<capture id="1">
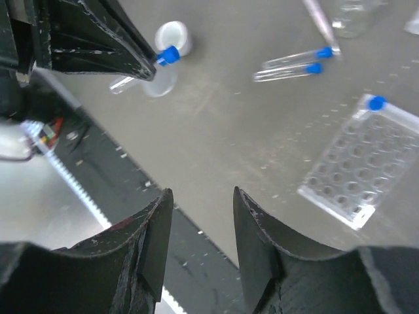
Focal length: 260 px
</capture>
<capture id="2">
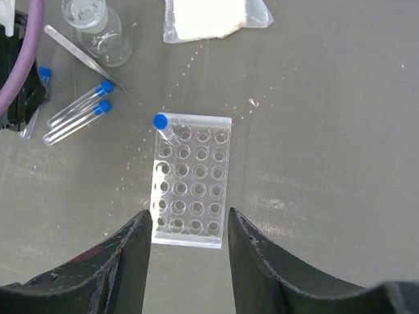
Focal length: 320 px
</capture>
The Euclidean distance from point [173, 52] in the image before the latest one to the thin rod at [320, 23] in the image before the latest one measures 8.6 inches.
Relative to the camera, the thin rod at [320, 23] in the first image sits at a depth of 12.6 inches.
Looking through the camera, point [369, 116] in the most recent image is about 14.2 inches away.
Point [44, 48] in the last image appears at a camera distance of 14.3 inches.
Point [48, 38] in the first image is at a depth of 6.3 inches.
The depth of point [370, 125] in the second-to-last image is 11.9 inches.
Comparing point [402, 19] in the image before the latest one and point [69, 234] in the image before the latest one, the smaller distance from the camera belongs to point [402, 19] in the image before the latest one.
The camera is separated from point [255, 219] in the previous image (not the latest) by 3.9 inches.
